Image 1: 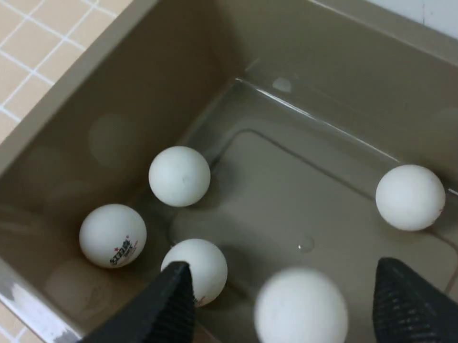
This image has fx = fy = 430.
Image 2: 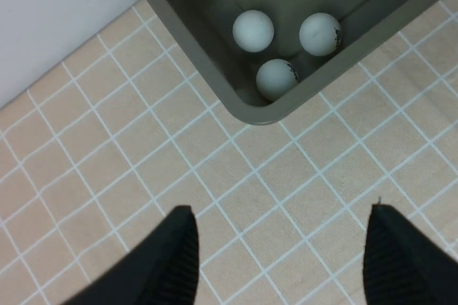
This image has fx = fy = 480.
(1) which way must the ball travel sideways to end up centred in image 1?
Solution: Left
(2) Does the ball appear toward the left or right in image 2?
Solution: Right
